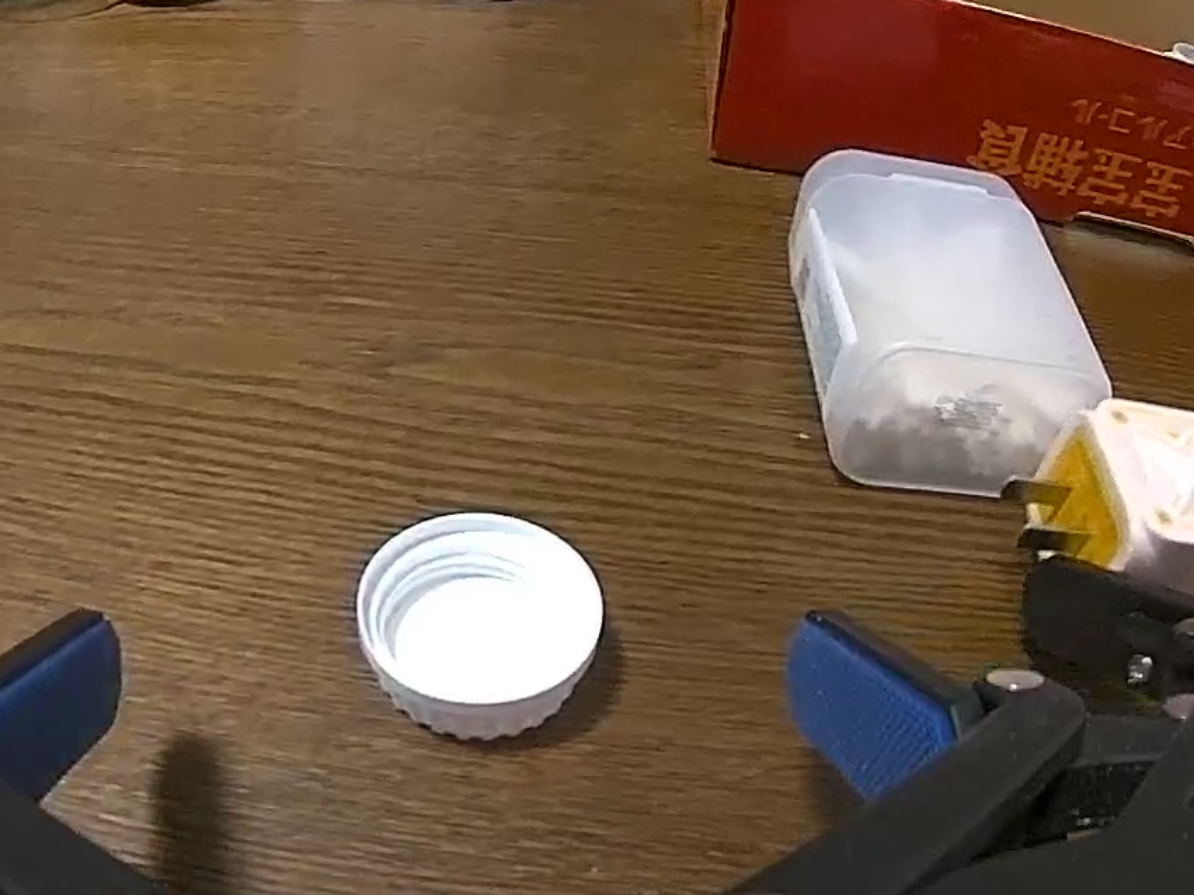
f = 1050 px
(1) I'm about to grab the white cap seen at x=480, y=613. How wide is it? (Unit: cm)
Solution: It's about 4.0cm across.
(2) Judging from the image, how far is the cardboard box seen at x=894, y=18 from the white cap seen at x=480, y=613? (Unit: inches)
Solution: Estimated: 8.7in.
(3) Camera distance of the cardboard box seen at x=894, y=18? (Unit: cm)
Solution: It's roughly 28.3cm from the lens.
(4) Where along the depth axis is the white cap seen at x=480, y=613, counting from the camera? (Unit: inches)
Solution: 6.7in, roughly.
